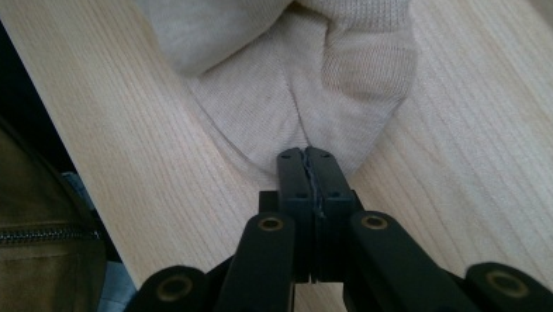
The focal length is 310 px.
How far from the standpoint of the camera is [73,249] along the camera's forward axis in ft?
0.599

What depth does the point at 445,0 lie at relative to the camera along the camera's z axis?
0.108 m

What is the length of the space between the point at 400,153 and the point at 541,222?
0.050 m

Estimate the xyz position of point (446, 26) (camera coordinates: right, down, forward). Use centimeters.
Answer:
(6.1, -4.7, 10.8)

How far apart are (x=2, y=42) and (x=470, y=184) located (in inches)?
11.54

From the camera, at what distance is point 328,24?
98mm

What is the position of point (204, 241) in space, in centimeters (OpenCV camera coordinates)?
(-2.7, 3.2, 11.4)

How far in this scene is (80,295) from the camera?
183 mm

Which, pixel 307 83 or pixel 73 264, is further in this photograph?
pixel 73 264

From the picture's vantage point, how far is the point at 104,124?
123 millimetres

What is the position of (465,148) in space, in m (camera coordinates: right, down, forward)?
(0.065, -0.003, 0.105)

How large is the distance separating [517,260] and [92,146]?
0.525 ft

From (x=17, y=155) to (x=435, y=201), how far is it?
0.223 meters

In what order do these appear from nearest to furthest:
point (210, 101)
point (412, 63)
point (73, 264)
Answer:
point (412, 63)
point (210, 101)
point (73, 264)

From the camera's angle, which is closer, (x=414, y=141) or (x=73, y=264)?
(x=414, y=141)

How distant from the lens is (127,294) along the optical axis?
0.193m

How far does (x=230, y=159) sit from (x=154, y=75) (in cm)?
4.7

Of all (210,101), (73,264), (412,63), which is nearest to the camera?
(412,63)

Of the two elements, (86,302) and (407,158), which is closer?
(407,158)

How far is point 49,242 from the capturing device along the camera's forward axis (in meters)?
0.170

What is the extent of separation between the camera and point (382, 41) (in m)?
0.092

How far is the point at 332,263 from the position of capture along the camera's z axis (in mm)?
69

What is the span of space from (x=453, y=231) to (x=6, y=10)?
20.2cm
